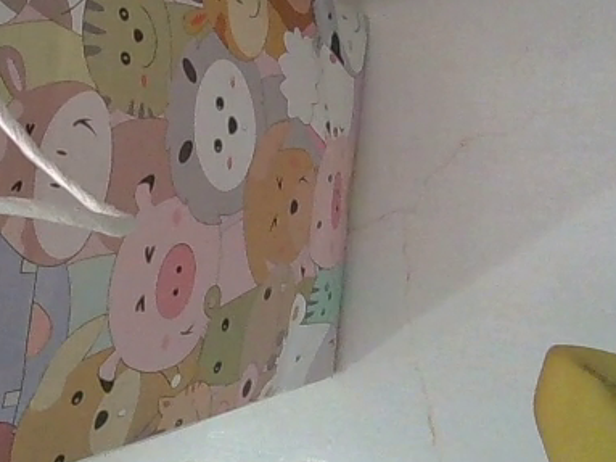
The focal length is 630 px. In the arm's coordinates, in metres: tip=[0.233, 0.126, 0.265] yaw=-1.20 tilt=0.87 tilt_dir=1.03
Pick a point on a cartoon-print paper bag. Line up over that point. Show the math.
Cartoon-print paper bag: at (174, 66)
Spot straight below the gripper: (544, 298)
Offset right in the picture ≈ -0.067 m
Offset up in the picture ≈ 0.076 m
Picture right, in the arm's axes = (cos(yaw), sin(yaw)) = (cos(-1.20), sin(-1.20)) = (0.362, -0.932)
Picture up, in the arm's axes = (-sin(yaw), cos(yaw)) = (0.932, 0.362)
Move = offset right · picture right + offset up · picture up = -0.067 · (0.362, -0.932) + 0.076 · (0.932, 0.362) = (0.047, 0.090) m
New position = tip + move = (0.233, 0.126) + (0.047, 0.090) = (0.280, 0.216) m
Length of the move = √(0.047² + 0.090²) = 0.102 m
Lined up before the move (within 0.02 m)? 0.102 ≥ 0.02, so no
